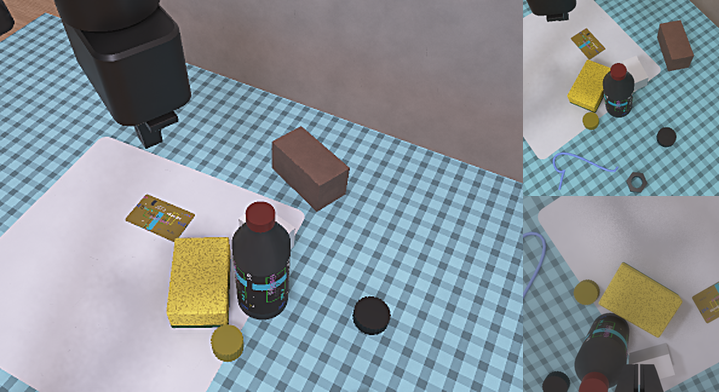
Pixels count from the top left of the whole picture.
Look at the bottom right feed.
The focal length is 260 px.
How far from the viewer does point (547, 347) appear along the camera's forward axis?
18.01 inches

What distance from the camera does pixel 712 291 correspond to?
41.6cm

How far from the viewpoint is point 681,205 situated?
391 millimetres

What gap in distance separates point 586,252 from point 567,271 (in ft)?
0.14

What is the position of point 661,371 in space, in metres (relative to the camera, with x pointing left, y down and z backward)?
(-0.064, 0.122, -0.408)

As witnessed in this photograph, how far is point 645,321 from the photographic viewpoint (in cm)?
39.4

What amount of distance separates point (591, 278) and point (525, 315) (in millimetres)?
128

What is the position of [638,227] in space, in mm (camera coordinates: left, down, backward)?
(-26, -102, -403)

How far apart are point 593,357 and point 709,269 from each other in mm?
232

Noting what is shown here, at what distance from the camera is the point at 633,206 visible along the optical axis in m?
0.40

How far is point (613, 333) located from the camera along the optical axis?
1.164 ft

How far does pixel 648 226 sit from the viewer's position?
0.40 metres

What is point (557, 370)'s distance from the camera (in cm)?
46.7
